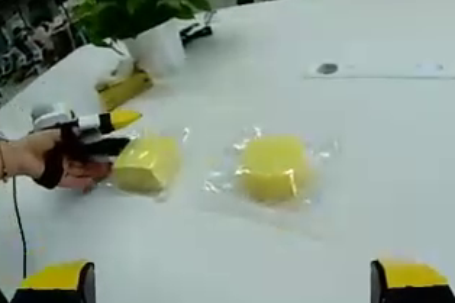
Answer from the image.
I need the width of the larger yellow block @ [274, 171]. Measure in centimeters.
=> 8.0 centimeters.
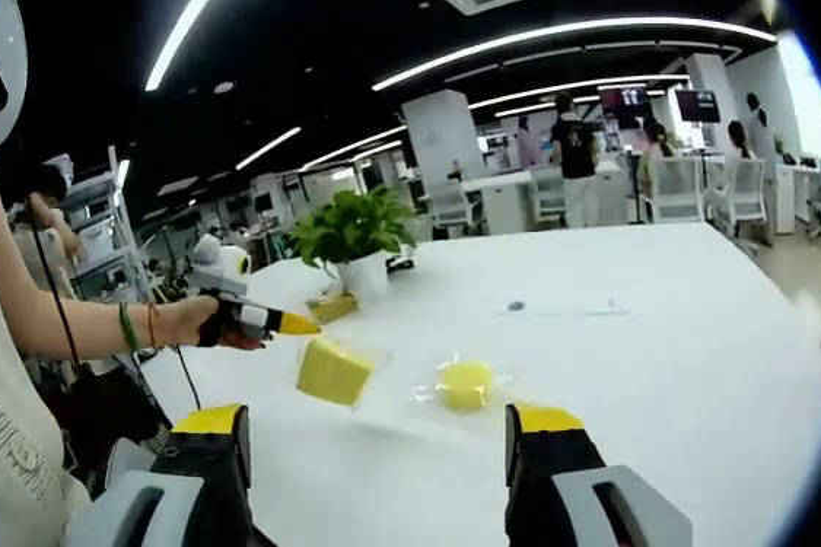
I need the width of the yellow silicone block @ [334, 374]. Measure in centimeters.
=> 7.8 centimeters.
